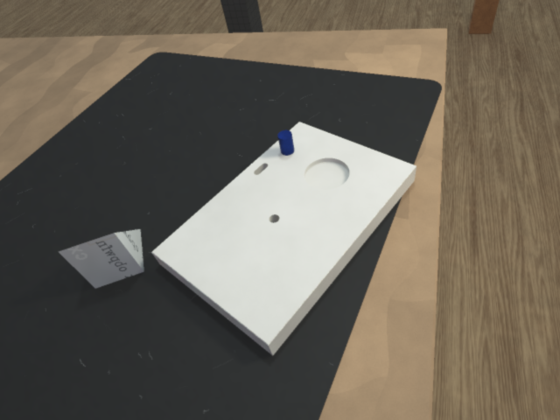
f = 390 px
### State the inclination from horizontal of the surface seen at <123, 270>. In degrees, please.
90

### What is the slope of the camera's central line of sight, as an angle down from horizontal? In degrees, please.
48

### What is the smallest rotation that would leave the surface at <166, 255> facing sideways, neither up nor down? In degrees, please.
90

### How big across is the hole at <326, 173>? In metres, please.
0.04

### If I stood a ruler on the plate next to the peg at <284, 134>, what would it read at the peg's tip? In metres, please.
0.02

